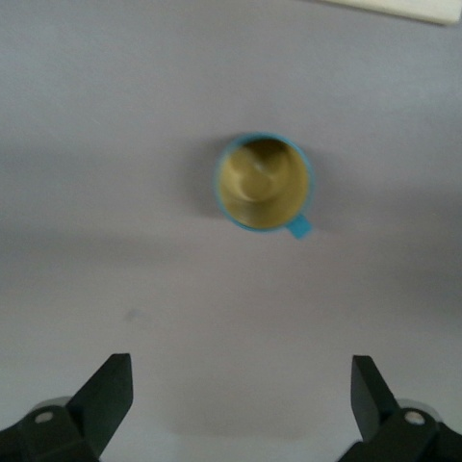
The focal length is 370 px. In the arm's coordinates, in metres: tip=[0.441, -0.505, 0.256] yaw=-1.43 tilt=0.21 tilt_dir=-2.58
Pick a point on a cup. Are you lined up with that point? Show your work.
Cup: at (263, 173)
Going straight down, the gripper lands at: (234, 227)
Offset right in the image ≈ 0.032 m
Offset up in the image ≈ 0.060 m
Image right, in the arm's axes = (cos(yaw), sin(yaw)) = (cos(-1.43), sin(-1.43)) = (0.140, -0.990)
Image up, in the arm's axes = (-sin(yaw), cos(yaw)) = (0.990, 0.140)
Move = offset right × image right + offset up × image up = 0.032 × (0.140, -0.990) + 0.060 × (0.990, 0.140) = (0.064, -0.023) m
Target = tip + move = (0.441, -0.505) + (0.064, -0.023) = (0.505, -0.528) m
Length of the move = √(0.064² + (-0.023)²) = 0.068 m
Lined up (within 0.02 m)? 0.068 ≥ 0.02, so no
